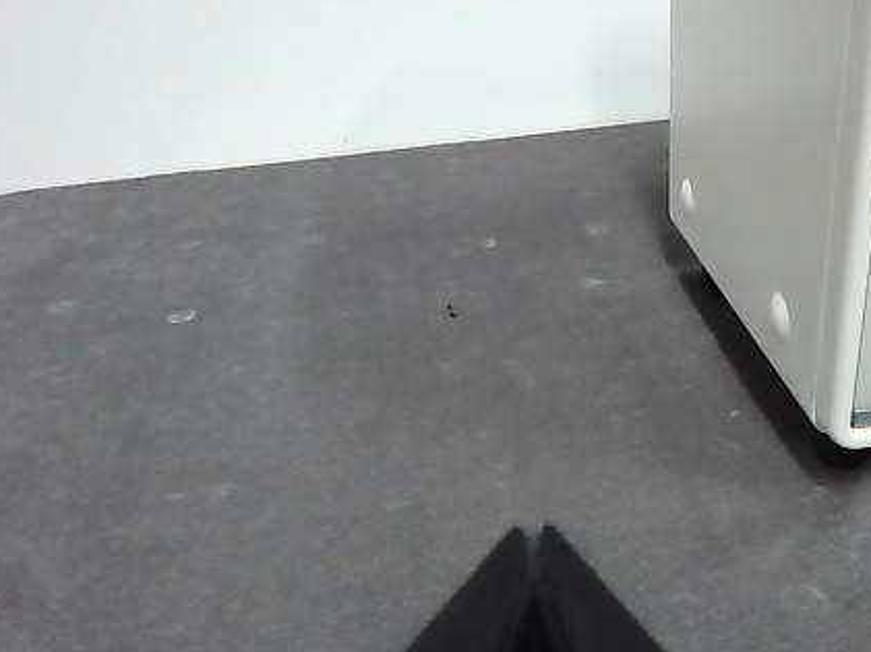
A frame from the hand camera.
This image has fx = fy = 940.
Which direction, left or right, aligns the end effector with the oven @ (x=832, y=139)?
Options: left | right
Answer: right
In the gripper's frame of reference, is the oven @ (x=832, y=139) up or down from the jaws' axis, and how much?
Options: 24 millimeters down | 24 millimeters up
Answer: 24 millimeters up
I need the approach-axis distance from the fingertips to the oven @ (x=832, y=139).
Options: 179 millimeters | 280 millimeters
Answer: 179 millimeters
